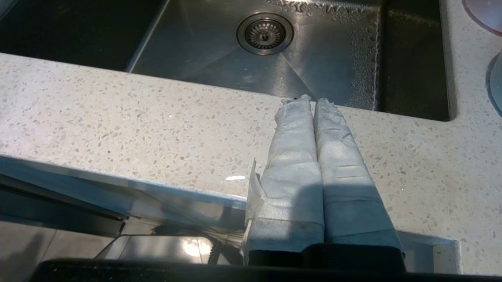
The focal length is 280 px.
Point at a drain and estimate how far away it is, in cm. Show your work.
Position in the image: (265, 31)
Edges: (236, 33), (292, 33)
Size in pixels = 292 - 236 = 56 px
Physical size: about 11.1 cm
Depth = focal length * physical size / size in pixels = 280 * 11.1 / 56 = 55.5 cm
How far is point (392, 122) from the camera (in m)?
0.247
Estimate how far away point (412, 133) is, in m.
0.242
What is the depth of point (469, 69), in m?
0.273
